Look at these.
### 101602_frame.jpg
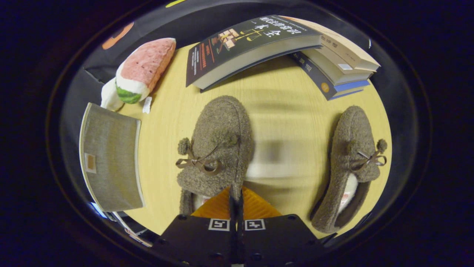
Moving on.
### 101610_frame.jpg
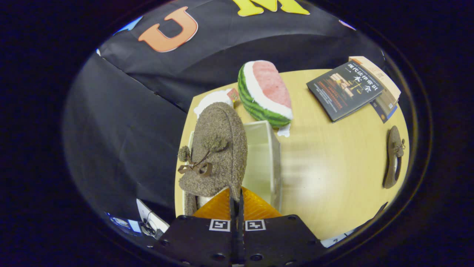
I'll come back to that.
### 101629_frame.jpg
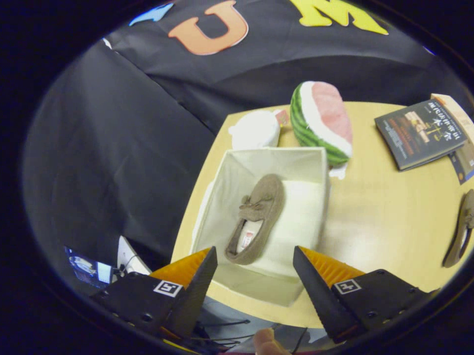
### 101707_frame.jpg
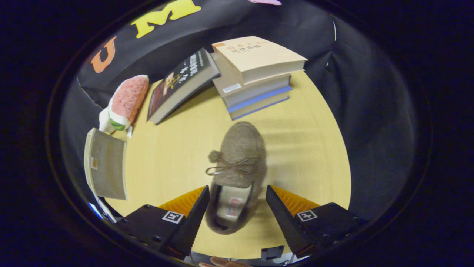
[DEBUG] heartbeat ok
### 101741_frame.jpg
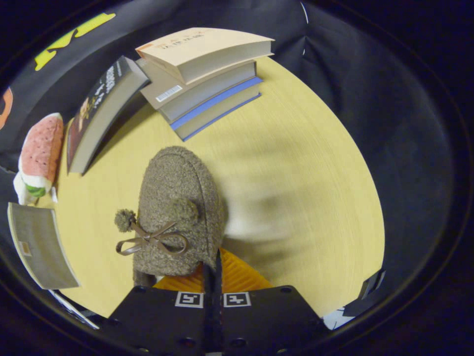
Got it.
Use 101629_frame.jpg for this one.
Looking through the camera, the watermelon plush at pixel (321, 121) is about 10.7 inches away.
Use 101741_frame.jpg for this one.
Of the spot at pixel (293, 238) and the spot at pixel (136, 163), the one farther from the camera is the spot at pixel (136, 163).
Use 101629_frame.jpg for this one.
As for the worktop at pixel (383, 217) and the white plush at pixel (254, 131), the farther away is the white plush.
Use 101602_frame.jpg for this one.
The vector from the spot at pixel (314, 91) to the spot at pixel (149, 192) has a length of 17.6 inches.
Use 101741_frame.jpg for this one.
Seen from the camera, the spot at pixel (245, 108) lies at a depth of 9.2 inches.
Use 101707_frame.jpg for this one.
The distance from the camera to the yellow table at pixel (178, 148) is 10.6 inches.
